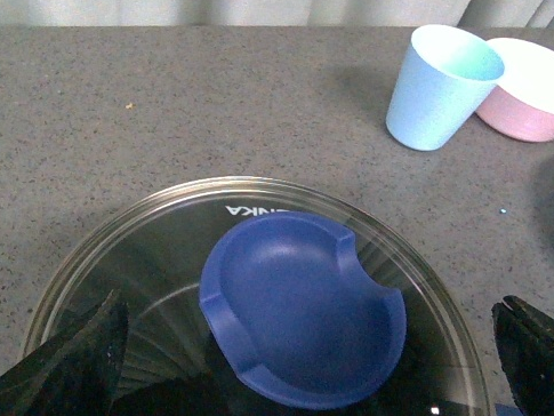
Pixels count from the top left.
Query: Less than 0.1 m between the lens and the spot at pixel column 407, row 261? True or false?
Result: false
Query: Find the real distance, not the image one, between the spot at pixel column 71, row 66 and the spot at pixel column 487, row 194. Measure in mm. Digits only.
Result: 366
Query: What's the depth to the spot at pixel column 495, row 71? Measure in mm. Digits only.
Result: 359
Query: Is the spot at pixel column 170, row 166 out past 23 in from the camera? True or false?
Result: false
